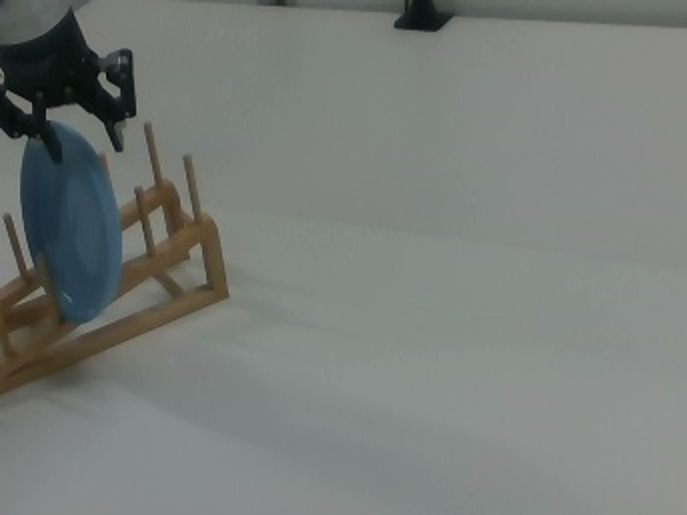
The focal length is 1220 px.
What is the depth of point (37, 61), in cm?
98.8
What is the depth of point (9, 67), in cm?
99.8
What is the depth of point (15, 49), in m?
0.976
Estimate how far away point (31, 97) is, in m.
1.055
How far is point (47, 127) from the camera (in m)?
1.107
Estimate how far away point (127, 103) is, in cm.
106.7
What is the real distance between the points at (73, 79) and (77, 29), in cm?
5.0
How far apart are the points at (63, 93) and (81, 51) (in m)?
0.046
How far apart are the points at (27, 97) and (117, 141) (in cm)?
9.6
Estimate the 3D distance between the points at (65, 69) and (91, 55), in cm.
4.4
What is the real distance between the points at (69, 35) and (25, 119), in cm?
12.9
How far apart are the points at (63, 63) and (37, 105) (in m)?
0.069
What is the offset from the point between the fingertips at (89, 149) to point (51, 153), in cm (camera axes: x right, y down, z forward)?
-3.3, 0.5, -1.5
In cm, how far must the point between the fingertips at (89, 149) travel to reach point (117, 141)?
3.7
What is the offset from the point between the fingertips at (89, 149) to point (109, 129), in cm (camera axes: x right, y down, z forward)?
2.3, -1.4, -3.6
